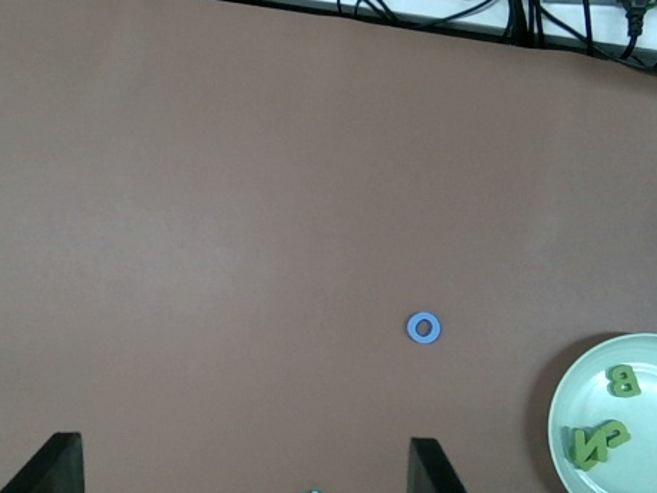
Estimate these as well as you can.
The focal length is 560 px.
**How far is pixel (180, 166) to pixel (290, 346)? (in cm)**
23.8 cm

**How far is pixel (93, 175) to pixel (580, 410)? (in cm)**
58.5 cm

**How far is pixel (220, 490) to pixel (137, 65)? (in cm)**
49.0 cm

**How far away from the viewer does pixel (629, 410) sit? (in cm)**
58.6 cm

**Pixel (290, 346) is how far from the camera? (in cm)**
59.4 cm

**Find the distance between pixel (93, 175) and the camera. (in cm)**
61.8 cm

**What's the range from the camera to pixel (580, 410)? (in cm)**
58.4 cm

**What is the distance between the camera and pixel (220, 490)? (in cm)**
57.2 cm

